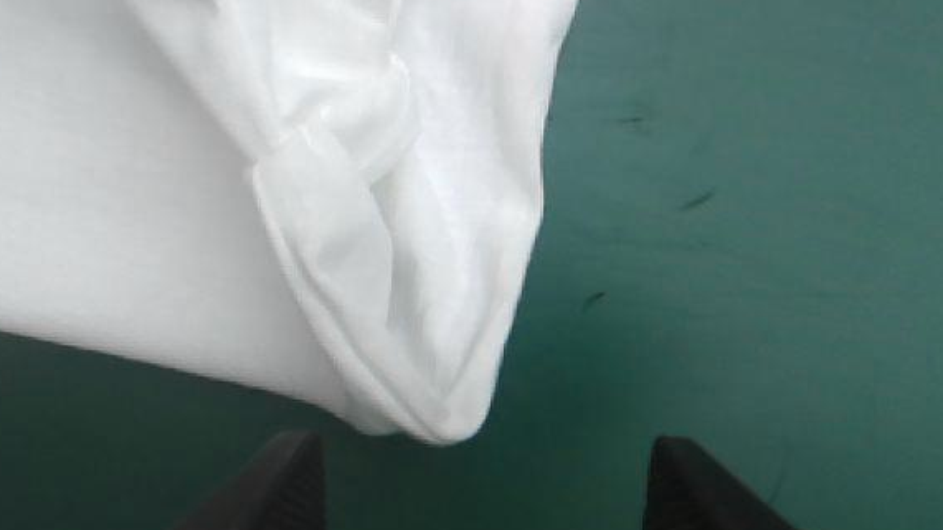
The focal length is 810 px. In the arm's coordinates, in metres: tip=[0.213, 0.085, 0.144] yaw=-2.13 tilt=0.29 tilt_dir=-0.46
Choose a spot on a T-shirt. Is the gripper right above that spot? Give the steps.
T-shirt: at (436, 406)
Where the gripper would land: (489, 413)
Error right in the image ≈ -0.011 m
Error up in the image ≈ 0.003 m
Image right, in the arm's axes = (cos(yaw), sin(yaw)) = (cos(-2.13), sin(-2.13)) = (-0.531, -0.848)
Image up, in the arm's axes = (-sin(yaw), cos(yaw)) = (0.848, -0.531)
Move = error right × image right + error up × image up = -0.011 × (-0.531, -0.848) + 0.003 × (0.848, -0.531) = (0.008, 0.008) m
Goal = tip + move = (0.213, 0.085) + (0.008, 0.008) = (0.221, 0.093) m
Distance to move = √(0.008² + 0.008²) = 0.011 m
Lined up (within 0.02 m)? 0.011 < 0.02, so yes
